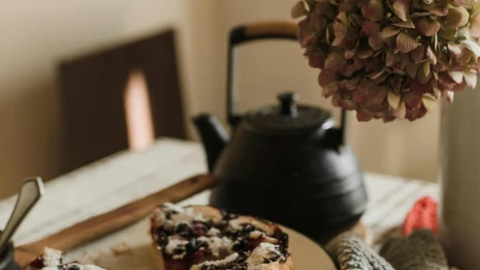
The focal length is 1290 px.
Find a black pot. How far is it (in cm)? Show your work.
Pixel: (283, 158)
Edge pixels: (229, 38), (337, 233)
Size in the image = √((337 - 229)² + (233 - 38)²) = 223 px
Physical size ≈ 20.8 cm
Distance from the camera = focal length × physical size / size in the image = 1290 × 20.8 / 223 = 120.3 cm
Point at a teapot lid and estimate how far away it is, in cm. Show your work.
Pixel: (287, 116)
Edge pixels: (244, 118), (330, 115)
Size in the image = √((330 - 244)² + (118 - 115)²) = 86 px
Physical size ≈ 8.4 cm
Distance from the camera = focal length × physical size / size in the image = 1290 × 8.4 / 86 = 126.0 cm
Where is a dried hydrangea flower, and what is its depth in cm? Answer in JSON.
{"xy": [393, 23], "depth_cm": 106.5}
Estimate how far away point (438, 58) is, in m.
1.073
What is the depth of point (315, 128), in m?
1.221
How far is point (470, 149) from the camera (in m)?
1.171
